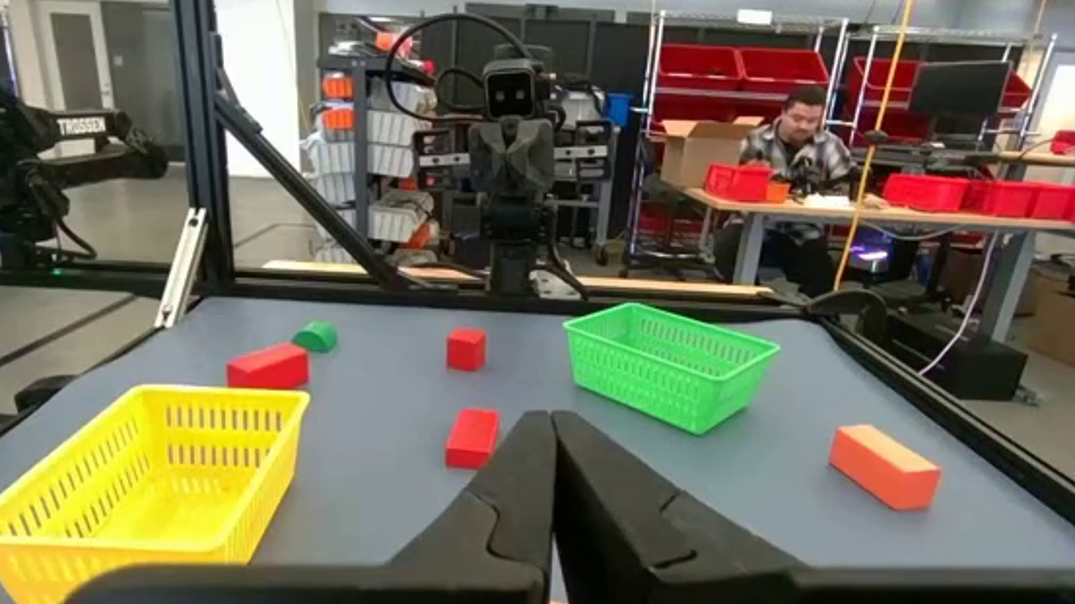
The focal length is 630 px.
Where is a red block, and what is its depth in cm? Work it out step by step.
Position in the image: (275, 369)
Edges: (228, 366), (308, 366)
Apparent size = 308 − 228 = 80 px
True size ≈ 6.3 cm
Depth = focal length × true size ÷ apparent size = 630 × 6.3 ÷ 80 = 49.6 cm
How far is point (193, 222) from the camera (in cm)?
71.5
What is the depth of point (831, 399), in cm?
55.6
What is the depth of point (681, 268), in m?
3.710
